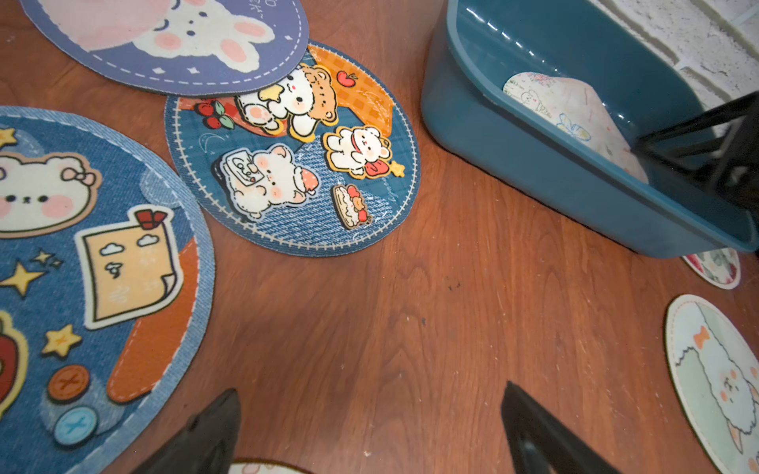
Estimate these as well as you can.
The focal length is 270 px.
The arm's lateral step to align the jaws with the orange-and-blue coaster at (x=296, y=158) is 54 millimeters left.
Along the tool axis, the orange-and-blue coaster at (x=296, y=158) sits beyond the tool tip by 127 millimeters.
